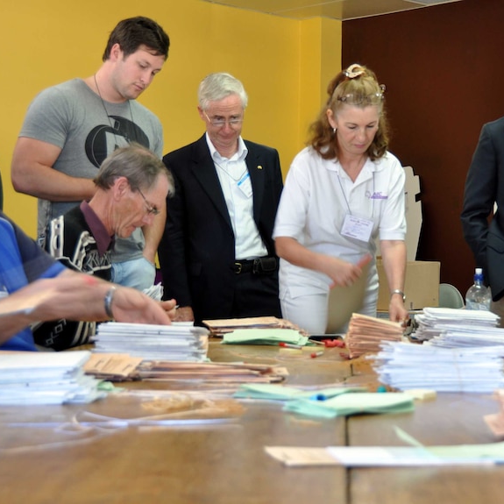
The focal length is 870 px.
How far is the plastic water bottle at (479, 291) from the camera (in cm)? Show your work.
Endpoints: (479, 267), (476, 310)
Actual size ≈ 19.7 cm
Size in pixels = √((479 − 476)² + (310 − 267)²) = 43 px
Distance = focal length × actual size / size in pixels = 870 × 19.7 / 43 = 398.6 cm
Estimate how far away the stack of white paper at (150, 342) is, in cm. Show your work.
Endpoints: (92, 340), (208, 343)
Actual size ≈ 32.3 cm
Size in pixels = √((208 − 92)² + (343 − 340)²) = 116 px
Distance = focal length × actual size / size in pixels = 870 × 32.3 / 116 = 242.2 cm
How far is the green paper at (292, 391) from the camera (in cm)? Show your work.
Endpoints: (239, 387), (365, 390)
Actual size ≈ 28.1 cm
Size in pixels = √((365 − 239)² + (390 − 387)²) = 126 px
Distance = focal length × actual size / size in pixels = 870 × 28.1 / 126 = 194.0 cm
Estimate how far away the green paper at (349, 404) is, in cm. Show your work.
Endpoints: (286, 410), (414, 398)
Actual size ≈ 26.5 cm
Size in pixels = √((414 − 286)² + (410 − 398)²) = 129 px
Distance = focal length × actual size / size in pixels = 870 × 26.5 / 129 = 178.7 cm
